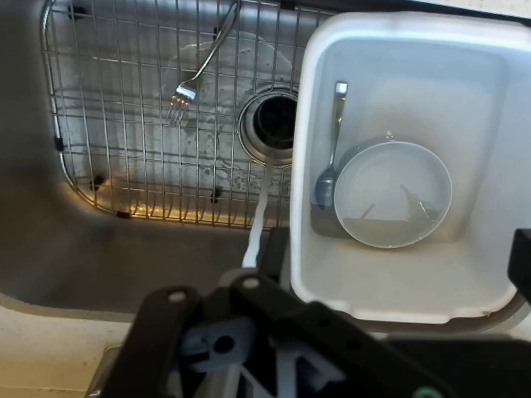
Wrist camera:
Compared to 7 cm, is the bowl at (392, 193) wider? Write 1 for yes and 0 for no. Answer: 1
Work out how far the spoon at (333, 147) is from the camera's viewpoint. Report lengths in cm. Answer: Roughly 62.1 cm.
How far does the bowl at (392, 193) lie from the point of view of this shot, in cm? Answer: Depth: 62.9 cm.
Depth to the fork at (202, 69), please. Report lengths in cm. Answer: That's 58.5 cm.
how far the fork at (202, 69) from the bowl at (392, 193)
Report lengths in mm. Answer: Straight line: 333 mm.
